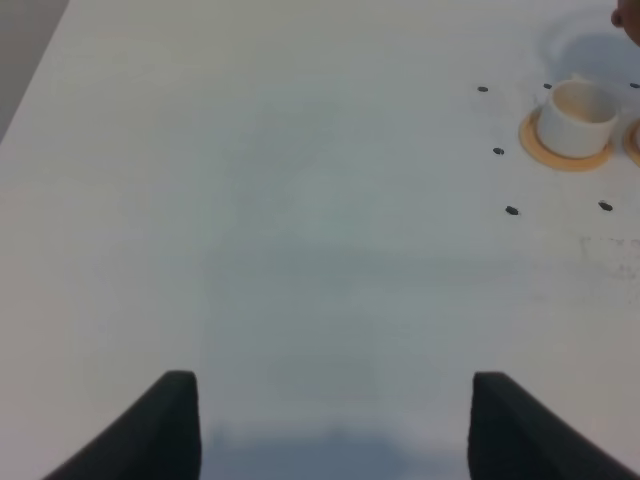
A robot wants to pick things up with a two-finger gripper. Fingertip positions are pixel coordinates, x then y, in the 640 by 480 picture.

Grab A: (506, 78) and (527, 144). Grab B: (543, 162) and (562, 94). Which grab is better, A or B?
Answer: B

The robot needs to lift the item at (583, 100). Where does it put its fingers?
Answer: [[523, 116], [622, 146]]

